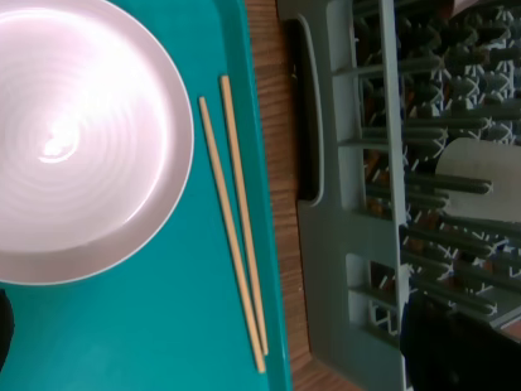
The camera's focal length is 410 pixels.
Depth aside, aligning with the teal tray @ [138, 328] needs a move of 52 mm left and 172 mm down.
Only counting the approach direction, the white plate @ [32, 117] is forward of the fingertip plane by 176 mm.
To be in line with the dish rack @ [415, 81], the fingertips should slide 198 mm right.
